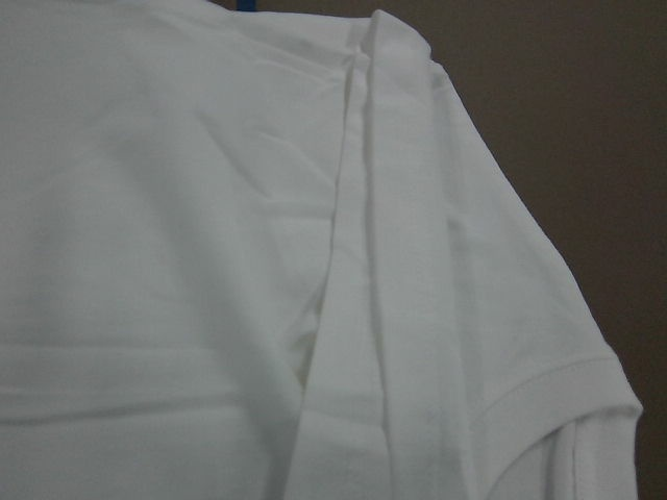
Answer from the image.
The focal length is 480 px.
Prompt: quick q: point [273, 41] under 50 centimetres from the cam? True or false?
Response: true

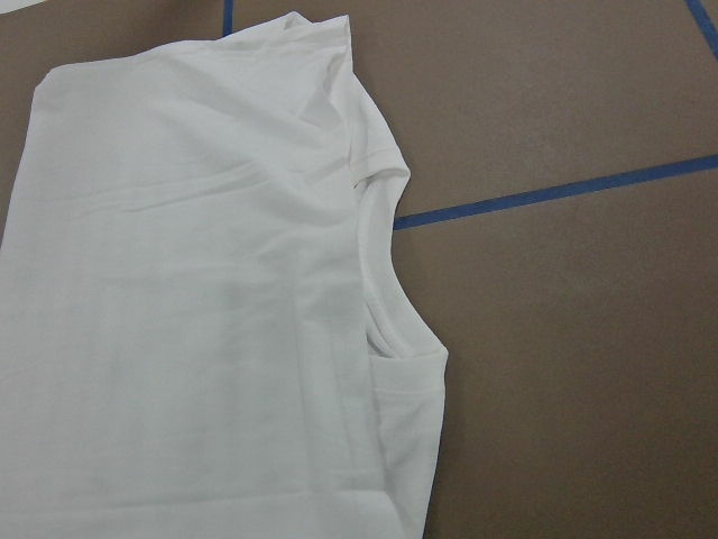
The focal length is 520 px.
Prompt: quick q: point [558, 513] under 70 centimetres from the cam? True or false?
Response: true

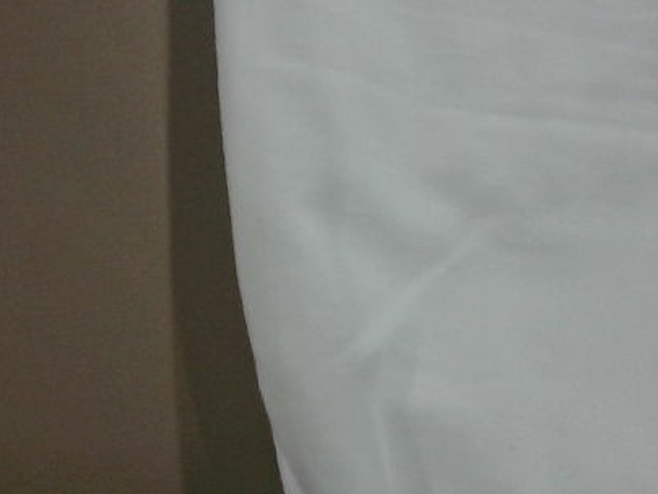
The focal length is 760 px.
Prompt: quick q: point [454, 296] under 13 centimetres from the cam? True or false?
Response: false

